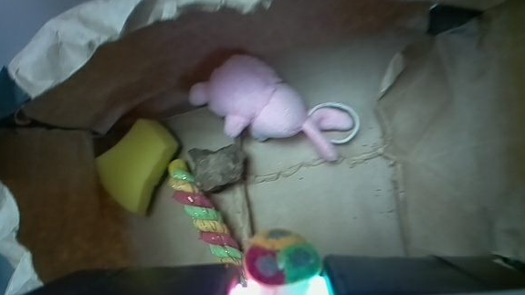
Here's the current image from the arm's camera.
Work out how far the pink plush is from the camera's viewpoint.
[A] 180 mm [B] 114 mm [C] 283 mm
[A] 180 mm

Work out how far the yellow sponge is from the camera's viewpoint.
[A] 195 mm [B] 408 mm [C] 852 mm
[A] 195 mm

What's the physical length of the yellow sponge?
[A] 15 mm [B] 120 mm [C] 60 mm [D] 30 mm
[C] 60 mm

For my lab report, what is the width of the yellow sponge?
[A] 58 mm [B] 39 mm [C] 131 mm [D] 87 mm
[B] 39 mm

